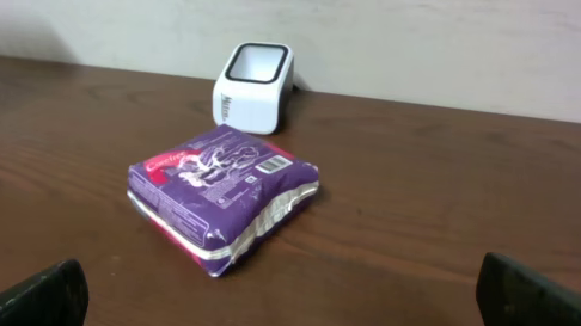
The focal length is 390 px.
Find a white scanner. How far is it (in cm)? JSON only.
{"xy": [254, 82], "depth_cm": 48.4}
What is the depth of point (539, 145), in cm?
47.3
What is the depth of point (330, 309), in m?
0.279
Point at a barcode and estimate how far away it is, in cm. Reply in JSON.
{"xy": [275, 163], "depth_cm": 33.9}
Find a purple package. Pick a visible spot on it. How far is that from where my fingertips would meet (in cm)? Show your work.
Where the fingertips would meet: pixel (275, 293), depth ≈ 9.5 cm
Purple package: pixel (220, 189), depth ≈ 30.7 cm
Ahead = object depth − fingertip depth = 30.7 − 9.5 = 21.2 cm
Right of the fingertips ≈ -4.4 cm
Down from the fingertips ≈ -0.5 cm
Distance = √(ahead² + right² + down²) = √(21.2² + (-4.4)² + (-0.5)²) = 21.7 cm
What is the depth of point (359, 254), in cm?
32.5
